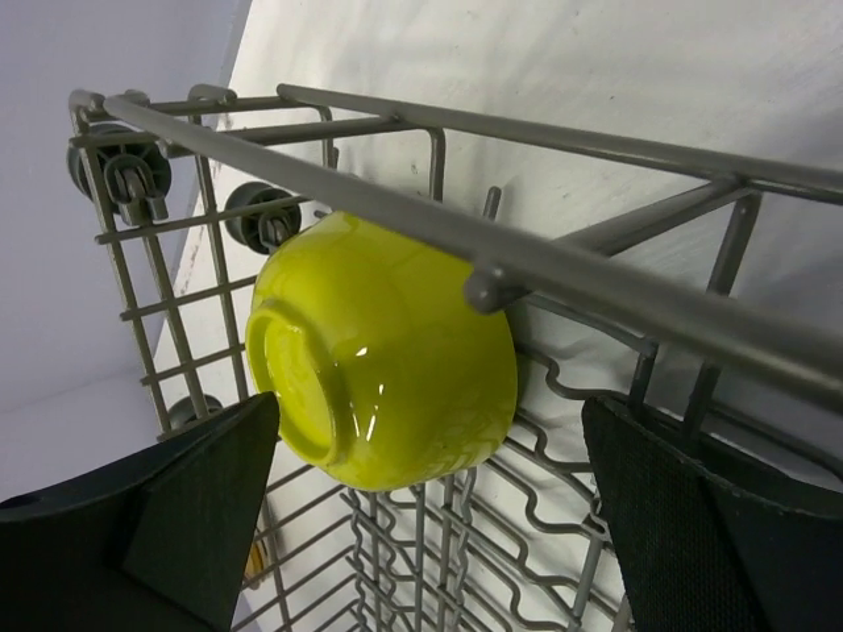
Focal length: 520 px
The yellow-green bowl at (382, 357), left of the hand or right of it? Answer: left
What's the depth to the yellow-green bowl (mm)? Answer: roughly 141 mm
